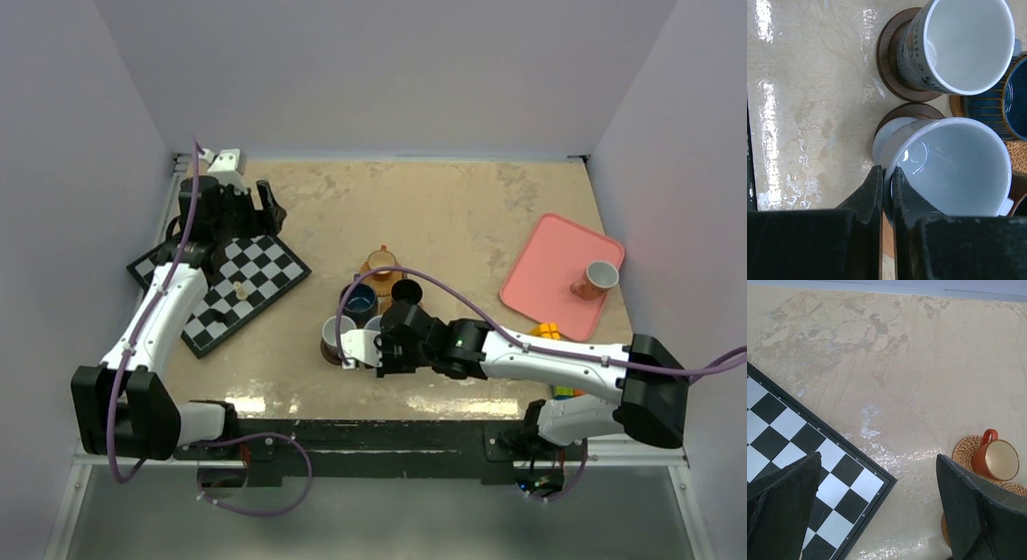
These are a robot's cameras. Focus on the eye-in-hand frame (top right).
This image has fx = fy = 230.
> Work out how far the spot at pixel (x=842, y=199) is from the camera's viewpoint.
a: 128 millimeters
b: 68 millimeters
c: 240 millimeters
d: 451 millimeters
c
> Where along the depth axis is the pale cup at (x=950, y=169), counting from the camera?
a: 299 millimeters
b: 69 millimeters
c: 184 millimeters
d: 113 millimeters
c
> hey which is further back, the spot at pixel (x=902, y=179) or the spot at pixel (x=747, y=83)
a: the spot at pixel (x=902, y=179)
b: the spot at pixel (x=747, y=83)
b
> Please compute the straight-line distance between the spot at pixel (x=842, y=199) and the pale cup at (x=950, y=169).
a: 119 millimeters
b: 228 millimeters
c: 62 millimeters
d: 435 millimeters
a
